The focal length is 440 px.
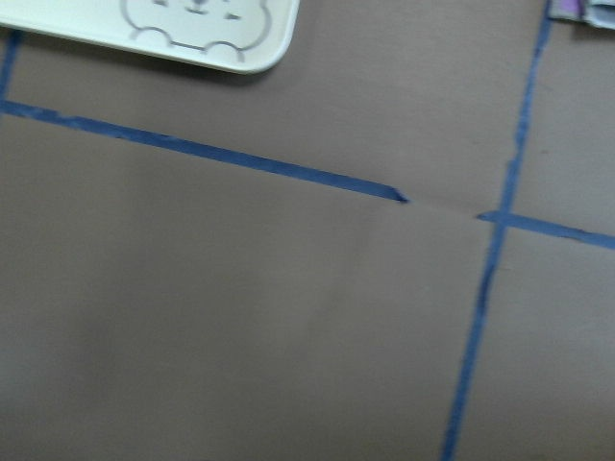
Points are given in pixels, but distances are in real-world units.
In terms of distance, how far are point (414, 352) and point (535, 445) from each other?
116 millimetres

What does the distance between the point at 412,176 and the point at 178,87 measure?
0.627 feet

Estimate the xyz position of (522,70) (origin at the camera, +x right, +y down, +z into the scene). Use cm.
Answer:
(16.7, -12.4, 34.7)

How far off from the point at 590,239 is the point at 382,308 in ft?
0.560

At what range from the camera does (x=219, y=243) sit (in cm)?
33.4

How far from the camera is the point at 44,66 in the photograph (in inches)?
13.19

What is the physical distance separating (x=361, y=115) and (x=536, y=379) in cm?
24.2

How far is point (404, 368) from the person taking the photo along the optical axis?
0.335m

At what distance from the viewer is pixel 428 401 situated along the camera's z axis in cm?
33.5

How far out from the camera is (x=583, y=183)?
345mm

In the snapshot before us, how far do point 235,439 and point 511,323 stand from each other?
0.740 feet

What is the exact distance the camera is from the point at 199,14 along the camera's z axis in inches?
13.35

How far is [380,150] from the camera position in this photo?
1.119ft

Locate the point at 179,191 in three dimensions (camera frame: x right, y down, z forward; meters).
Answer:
(-0.097, -0.028, 0.335)

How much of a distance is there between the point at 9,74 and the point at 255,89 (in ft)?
0.610

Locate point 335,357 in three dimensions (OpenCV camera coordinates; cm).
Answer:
(2.0, 9.7, 33.4)

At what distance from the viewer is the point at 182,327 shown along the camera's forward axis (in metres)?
0.331

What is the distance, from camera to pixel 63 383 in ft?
1.071
